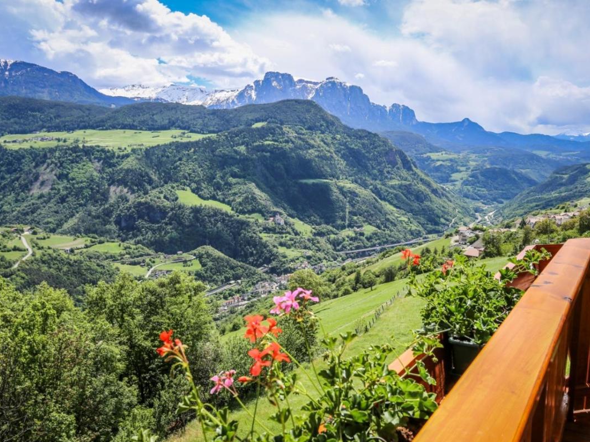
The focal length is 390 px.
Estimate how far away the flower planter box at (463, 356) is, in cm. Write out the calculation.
Edge pixels: (459, 339), (459, 375)
Actual size ≈ 21.1 cm
Apparent size = 375 − 339 = 36 px
Depth = focal length × actual size ÷ apparent size = 390 × 21.1 ÷ 36 = 228.6 cm
